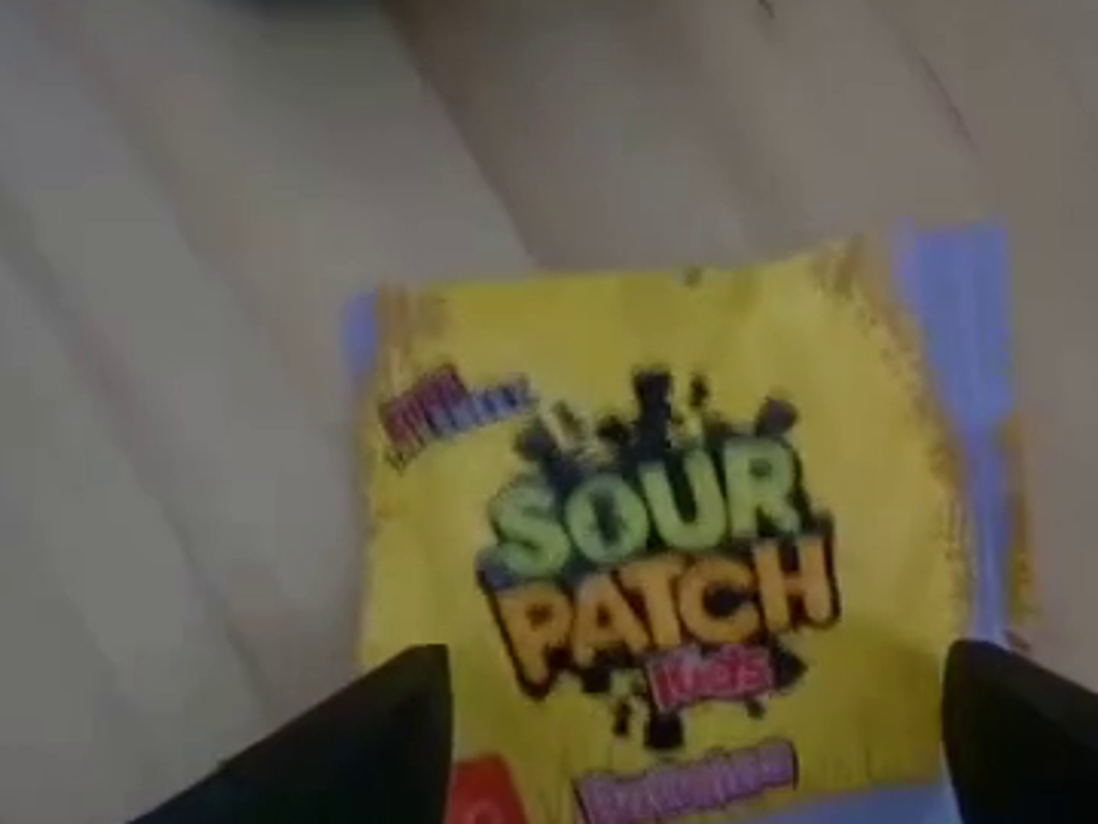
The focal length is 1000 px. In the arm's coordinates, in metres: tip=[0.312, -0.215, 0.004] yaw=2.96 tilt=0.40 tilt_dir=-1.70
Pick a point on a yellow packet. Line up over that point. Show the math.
Yellow packet: pixel (684, 621)
Going straight down, the gripper lands at: (680, 683)
Offset right in the image ≈ 0.001 m
Offset up in the image ≈ 0.007 m
Image right, in the arm's axes = (cos(yaw), sin(yaw)) = (cos(2.96), sin(2.96)) = (-0.984, 0.181)
Image up, in the arm's axes = (-sin(yaw), cos(yaw)) = (-0.181, -0.984)
Move = offset right × image right + offset up × image up = 0.001 × (-0.984, 0.181) + 0.007 × (-0.181, -0.984) = (-0.002, -0.007) m
Goal = tip + move = (0.312, -0.215) + (-0.002, -0.007) = (0.310, -0.222) m
Length of the move = √((-0.002)² + (-0.007)²) = 0.007 m
Lined up before moving (within 0.02 m)? 0.007 < 0.02, so yes
